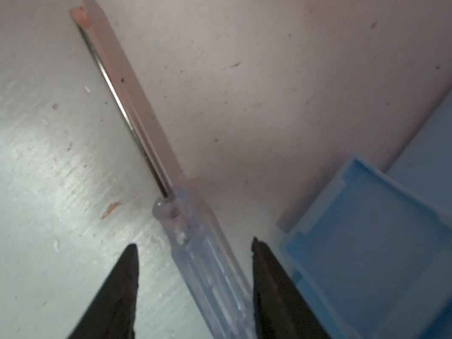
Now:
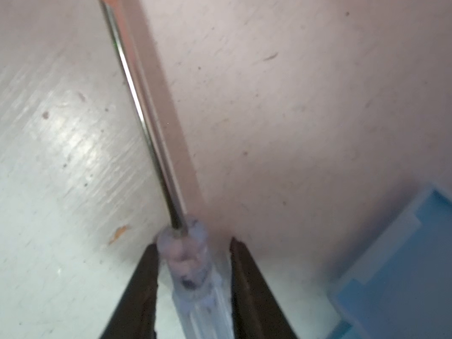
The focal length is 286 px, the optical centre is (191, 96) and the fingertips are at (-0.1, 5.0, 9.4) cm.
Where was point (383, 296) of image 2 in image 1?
[320, 241]
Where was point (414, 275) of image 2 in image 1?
[341, 222]
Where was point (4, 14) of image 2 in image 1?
[27, 23]
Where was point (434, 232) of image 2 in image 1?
[356, 192]
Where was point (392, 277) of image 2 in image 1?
[326, 226]
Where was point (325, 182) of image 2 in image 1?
[277, 162]
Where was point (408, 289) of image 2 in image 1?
[337, 233]
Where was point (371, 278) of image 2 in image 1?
[311, 229]
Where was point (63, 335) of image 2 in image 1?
[55, 308]
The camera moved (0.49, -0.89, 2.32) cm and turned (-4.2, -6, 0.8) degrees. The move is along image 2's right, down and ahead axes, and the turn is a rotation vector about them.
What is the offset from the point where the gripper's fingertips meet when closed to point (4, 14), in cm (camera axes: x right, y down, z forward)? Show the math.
Match in image 1: (27, 23)
Lens distortion: small
Without the rotation = (27, 23) rotated by (4.2, 6, -0.8) degrees = (61, 7)
Shift in x = 61 - 4 = 57 px
Pixels from centre = 61 - 191 = -130 px
Depth = (focal length · move right - pixels from centre · move ahead) / shift = (286 · 0.49 - (-130) · 2.32) / 57 = (140.14 - (-301.6)) / 57 = 441.74 / 57 = 7.7 cm
Right of the camera = (x - centre x) · depth / focal length = (4 - 191) · 7.7 / 286 = -5.0 cm
Down from the camera = (y - centre y) · depth / focal length = (14 - 96) · 7.7 / 286 = -2.2 cm
Offset = (right, down, depth) - fingertips = (-5.0, -2.2, 7.7) - (-0.1, 5.0, 9.4) = (-4.9, -7.2, -1.7) cm
Between the fingers? no
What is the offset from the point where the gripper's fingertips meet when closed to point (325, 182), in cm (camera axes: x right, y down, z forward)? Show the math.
Match in image 1: (277, 162)
Lens distortion: small
Without the rotation = (277, 162) rotated by (4.2, 6, -0.8) degrees = (310, 141)
Shift in y = 141 - 182 = -41 px
Pixels from centre = 141 - 96 = 45 px
Depth = (focal length · move down - pixels from centre · move ahead) / shift = (286 · (-0.89) - 45 · 2.32) / (-41) = (-254.54 - 104.4) / (-41) = -358.94 / (-41) = 8.8 cm
Right of the camera = (x - centre x) · depth / focal length = (325 - 191) · 8.8 / 286 = 4.1 cm
Down from the camera = (y - centre y) · depth / focal length = (182 - 96) · 8.8 / 286 = 2.6 cm
Offset = (right, down, depth) - fingertips = (4.1, 2.6, 8.8) - (-0.1, 5.0, 9.4) = (4.2, -2.4, -0.6) cm
Between the fingers? no
